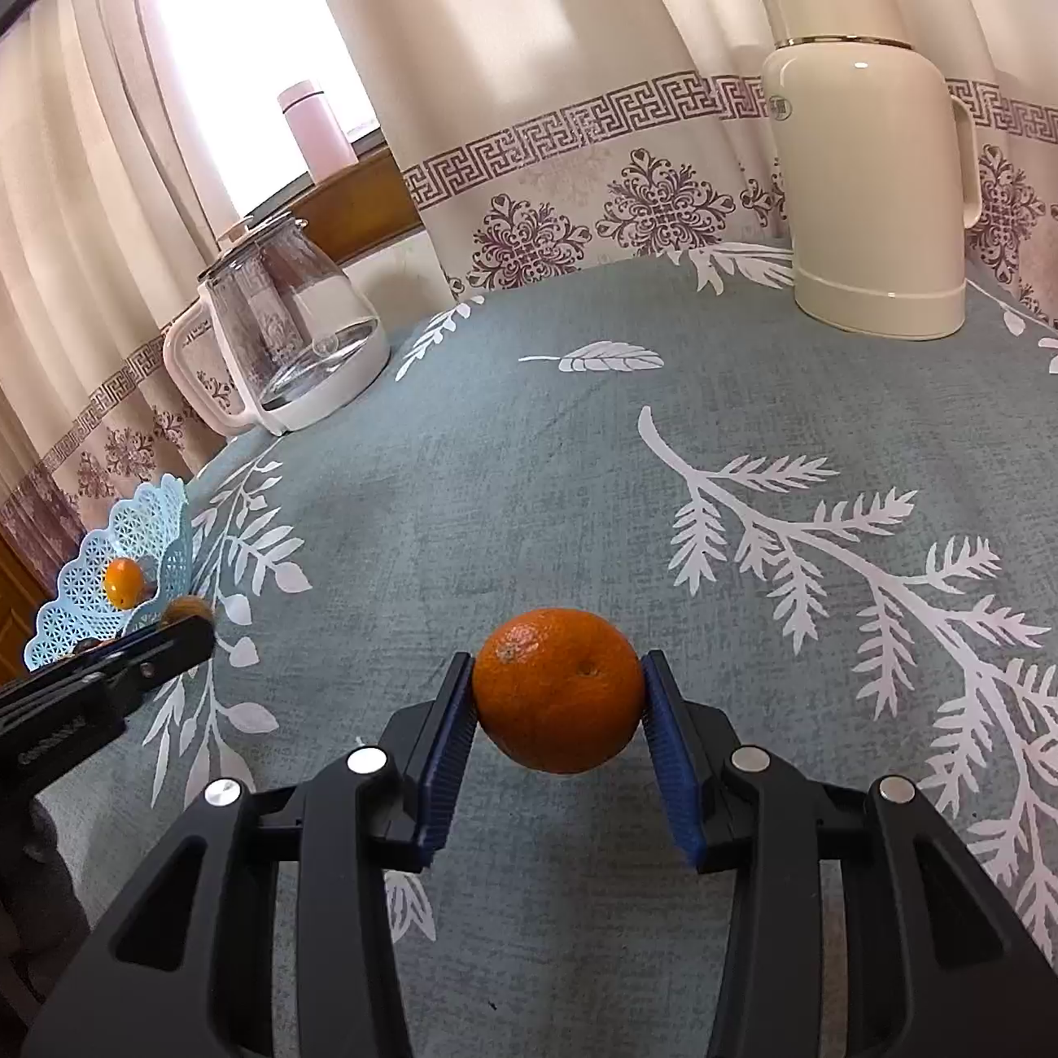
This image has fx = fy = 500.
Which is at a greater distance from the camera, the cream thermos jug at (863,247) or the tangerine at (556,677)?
the cream thermos jug

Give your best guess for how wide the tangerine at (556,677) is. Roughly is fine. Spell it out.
four centimetres

